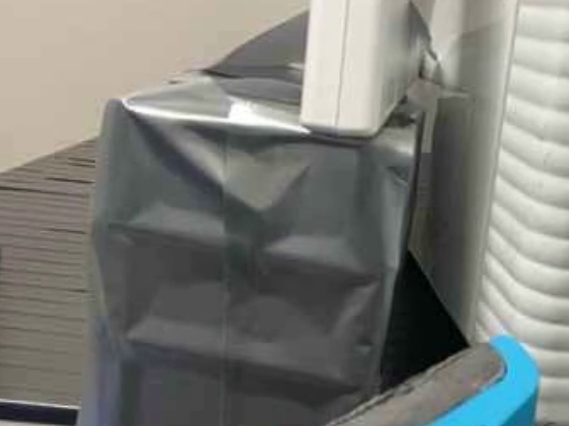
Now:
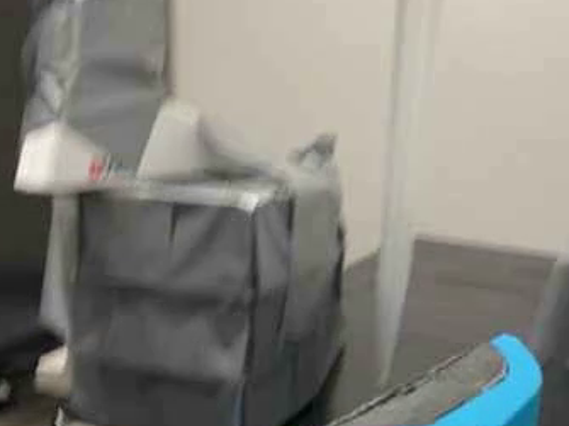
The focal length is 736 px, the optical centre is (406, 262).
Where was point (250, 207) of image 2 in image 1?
out of view
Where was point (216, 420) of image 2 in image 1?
out of view
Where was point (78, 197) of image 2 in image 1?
out of view
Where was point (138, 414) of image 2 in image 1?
out of view
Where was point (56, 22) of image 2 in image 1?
out of view
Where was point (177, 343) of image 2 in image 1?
out of view
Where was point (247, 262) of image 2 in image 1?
out of view
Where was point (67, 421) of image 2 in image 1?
out of view
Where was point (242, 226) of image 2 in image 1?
out of view
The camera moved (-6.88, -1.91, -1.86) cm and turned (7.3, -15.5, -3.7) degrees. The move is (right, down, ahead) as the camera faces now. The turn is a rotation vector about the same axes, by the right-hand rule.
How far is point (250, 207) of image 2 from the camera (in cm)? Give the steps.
Same point in image 1: out of view, so can't triangulate
Estimated depth: about 29.4 cm
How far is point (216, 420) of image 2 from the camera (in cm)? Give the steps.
Same point in image 1: out of view, so can't triangulate
Estimated depth: about 31.2 cm
